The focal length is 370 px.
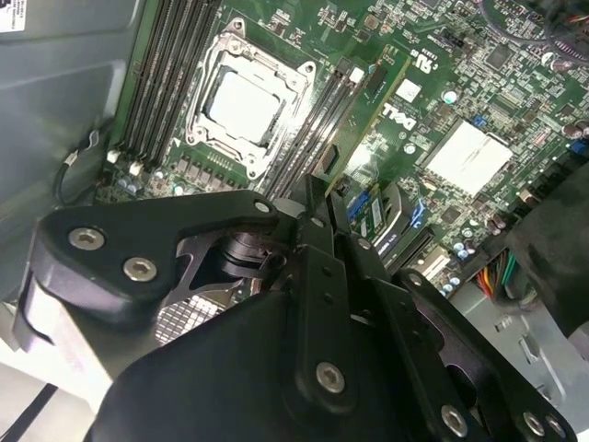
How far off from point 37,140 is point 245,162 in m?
0.138

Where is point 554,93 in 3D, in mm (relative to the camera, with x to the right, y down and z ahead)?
(172, -82, 236)

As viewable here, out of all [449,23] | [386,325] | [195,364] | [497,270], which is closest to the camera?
[195,364]

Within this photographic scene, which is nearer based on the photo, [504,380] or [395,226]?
[504,380]

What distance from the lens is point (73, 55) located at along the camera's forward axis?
0.690 ft

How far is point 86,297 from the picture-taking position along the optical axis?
0.216 ft

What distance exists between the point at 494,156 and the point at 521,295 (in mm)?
98

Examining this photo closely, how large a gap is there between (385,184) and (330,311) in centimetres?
22.2

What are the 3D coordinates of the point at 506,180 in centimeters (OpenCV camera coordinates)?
(16.0, -2.9, 27.0)

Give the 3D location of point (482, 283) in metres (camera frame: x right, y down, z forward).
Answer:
(0.147, 0.050, 0.281)

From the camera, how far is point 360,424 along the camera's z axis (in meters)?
0.064

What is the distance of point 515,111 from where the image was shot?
24.6cm

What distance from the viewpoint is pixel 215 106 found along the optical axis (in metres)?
0.269

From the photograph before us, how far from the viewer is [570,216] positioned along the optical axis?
222mm

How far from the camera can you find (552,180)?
26.0cm

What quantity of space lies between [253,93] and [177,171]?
0.099m

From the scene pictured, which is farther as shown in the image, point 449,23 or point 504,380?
point 449,23

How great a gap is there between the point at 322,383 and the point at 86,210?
5.9 centimetres

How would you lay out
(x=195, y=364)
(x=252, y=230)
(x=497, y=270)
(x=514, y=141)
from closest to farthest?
1. (x=195, y=364)
2. (x=252, y=230)
3. (x=514, y=141)
4. (x=497, y=270)

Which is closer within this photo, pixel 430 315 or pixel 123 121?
pixel 430 315

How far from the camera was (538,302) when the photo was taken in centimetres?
23.8

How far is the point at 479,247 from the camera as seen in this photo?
29.5 centimetres

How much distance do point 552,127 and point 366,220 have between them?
0.464 feet
